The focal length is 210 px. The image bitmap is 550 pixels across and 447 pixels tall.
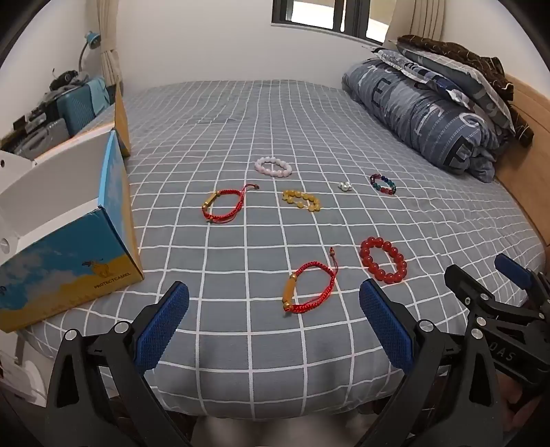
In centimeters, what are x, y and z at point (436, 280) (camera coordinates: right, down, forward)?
(23.1, 7.7, 22.7)

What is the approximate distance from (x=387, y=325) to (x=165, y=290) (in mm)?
214

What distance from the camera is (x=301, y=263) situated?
24.8cm

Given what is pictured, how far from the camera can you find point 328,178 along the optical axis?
392 millimetres

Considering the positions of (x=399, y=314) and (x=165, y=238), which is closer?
(x=399, y=314)

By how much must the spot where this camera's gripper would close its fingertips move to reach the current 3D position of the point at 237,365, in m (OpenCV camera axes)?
(-0.031, 0.089, 0.026)

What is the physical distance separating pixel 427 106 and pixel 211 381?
88.1 cm

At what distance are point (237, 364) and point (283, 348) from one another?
0.04m

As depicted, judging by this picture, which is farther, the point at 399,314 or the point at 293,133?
the point at 293,133

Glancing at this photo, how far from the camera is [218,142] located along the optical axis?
0.49m

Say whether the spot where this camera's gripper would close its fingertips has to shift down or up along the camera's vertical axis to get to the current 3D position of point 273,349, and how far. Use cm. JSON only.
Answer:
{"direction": "down", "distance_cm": 7.7}

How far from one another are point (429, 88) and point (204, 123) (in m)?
0.86

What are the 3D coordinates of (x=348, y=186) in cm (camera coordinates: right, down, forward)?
(13.7, -7.3, 36.5)

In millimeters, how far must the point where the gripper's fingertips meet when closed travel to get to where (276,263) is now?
113

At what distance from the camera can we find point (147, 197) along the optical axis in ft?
1.02

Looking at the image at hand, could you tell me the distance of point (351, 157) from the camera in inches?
19.06

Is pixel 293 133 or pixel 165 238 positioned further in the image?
pixel 293 133

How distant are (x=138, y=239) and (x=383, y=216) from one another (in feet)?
1.26

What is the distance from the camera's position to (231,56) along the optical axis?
898 millimetres

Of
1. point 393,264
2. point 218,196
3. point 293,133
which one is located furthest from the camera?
point 293,133

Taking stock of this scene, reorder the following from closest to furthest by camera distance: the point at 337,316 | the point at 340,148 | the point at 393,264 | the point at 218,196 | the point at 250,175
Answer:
the point at 337,316, the point at 393,264, the point at 218,196, the point at 250,175, the point at 340,148

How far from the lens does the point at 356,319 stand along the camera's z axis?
0.632ft

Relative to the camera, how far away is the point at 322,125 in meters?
0.68

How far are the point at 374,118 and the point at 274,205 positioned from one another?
88.0 cm

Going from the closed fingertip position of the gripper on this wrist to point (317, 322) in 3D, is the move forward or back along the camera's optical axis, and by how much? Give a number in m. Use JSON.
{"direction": "forward", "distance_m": 0.059}

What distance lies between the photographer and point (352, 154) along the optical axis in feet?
1.64

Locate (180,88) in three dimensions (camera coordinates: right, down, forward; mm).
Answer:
(-513, -763, 907)
